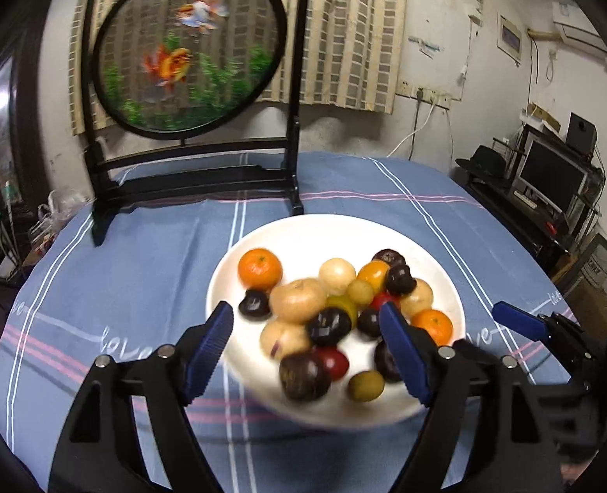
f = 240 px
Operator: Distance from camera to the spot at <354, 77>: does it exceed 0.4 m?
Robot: Yes
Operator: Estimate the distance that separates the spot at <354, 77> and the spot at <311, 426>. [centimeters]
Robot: Looks like 93.8 cm.
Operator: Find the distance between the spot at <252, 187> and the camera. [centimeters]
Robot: 38.0 cm or so.
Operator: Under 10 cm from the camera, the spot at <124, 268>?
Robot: No
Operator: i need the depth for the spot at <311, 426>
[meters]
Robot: Roughly 0.151 m.
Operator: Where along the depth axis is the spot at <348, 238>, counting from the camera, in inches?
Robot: Approximately 12.1 in.
